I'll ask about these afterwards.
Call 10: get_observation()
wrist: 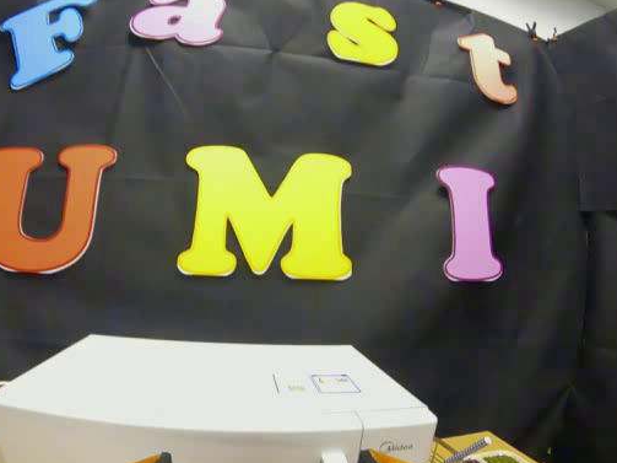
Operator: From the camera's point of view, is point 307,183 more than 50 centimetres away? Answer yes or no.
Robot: yes
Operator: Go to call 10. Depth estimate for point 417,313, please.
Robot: 76.9 centimetres
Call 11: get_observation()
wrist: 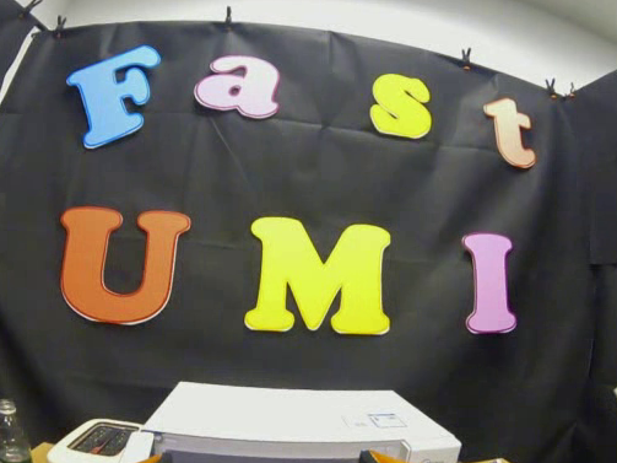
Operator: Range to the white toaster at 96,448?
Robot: 41.0 centimetres
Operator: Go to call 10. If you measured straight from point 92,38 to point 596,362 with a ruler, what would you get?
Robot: 153.8 centimetres
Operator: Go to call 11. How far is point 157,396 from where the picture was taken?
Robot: 73.2 centimetres
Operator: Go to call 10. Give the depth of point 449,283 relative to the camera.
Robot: 79.4 centimetres
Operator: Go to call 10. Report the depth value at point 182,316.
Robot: 68.7 centimetres
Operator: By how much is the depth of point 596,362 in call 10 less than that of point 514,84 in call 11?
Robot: 43.3 centimetres
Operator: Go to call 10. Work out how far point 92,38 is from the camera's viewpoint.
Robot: 72.5 centimetres
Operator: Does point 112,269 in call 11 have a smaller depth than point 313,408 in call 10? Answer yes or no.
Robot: no
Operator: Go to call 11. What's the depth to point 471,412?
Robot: 83.7 centimetres
